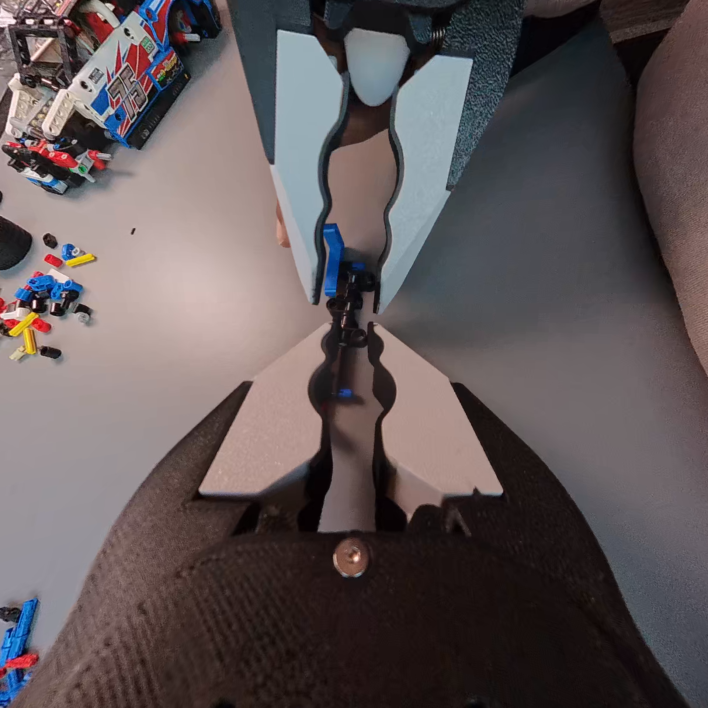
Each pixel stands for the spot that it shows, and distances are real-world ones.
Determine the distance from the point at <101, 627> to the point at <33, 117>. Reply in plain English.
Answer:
Approximately 16 in.
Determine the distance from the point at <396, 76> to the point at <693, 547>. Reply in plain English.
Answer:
Approximately 9 in.
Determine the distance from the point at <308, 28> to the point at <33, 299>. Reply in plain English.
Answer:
Approximately 11 in.
